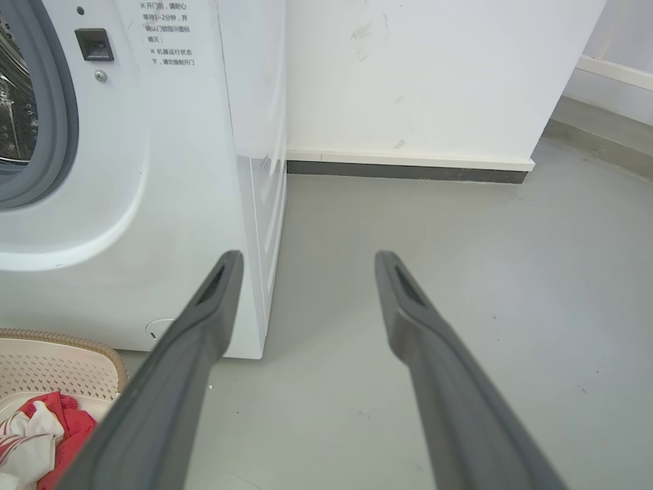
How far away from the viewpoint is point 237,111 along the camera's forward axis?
27.0 centimetres

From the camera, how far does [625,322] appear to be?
66.9cm

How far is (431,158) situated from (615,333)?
55.0cm

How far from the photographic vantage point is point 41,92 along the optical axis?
247mm

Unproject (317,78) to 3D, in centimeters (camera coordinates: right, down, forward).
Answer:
(-2.3, -39.5, 78.6)

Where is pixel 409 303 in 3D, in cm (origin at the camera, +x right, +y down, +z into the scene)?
(2.2, 1.5, 8.9)

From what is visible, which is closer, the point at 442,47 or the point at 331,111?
the point at 442,47

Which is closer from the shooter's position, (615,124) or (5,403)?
(5,403)

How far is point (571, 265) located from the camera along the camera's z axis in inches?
30.40

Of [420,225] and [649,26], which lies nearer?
[420,225]

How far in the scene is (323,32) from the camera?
2.357ft

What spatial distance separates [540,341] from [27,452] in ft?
2.598

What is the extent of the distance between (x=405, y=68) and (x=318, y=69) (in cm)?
19.8

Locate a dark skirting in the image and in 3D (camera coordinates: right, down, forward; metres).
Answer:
(414, 171), at (0.245, -0.207, 0.956)

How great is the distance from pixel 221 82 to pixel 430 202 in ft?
2.502

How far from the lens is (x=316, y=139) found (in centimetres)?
89.4

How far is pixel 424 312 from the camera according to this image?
3.41 inches

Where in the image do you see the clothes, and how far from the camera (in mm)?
(20, 435), 402 mm

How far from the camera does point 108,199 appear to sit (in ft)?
1.067
